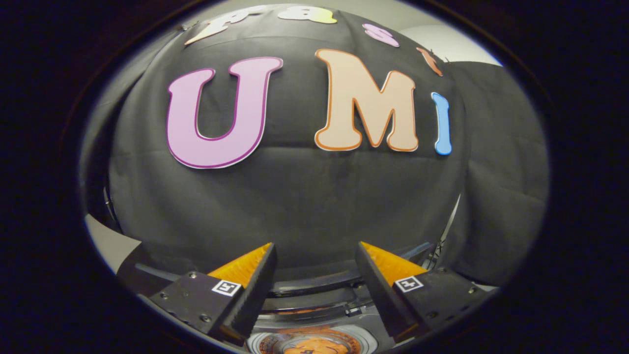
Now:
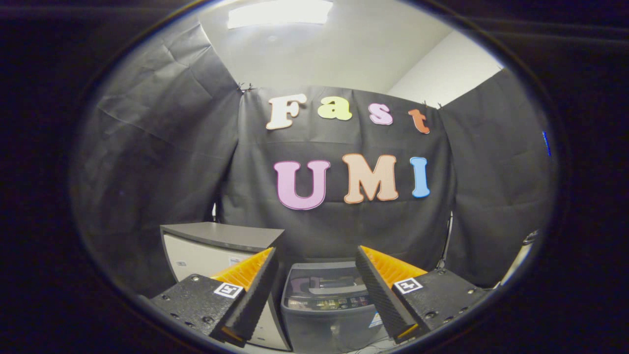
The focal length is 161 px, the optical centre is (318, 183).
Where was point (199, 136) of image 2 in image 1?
out of view
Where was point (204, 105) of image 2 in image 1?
out of view
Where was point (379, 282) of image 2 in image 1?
on the gripper
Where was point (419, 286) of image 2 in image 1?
on the gripper
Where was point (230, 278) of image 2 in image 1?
on the gripper
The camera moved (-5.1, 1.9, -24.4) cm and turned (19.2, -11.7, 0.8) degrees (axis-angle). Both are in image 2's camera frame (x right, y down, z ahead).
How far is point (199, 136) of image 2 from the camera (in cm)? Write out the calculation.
Same point in image 1: out of view, so can't triangulate
Estimated depth ≈ 56.1 cm
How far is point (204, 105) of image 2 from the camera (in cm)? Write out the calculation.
Same point in image 1: out of view, so can't triangulate
Estimated depth ≈ 54.4 cm
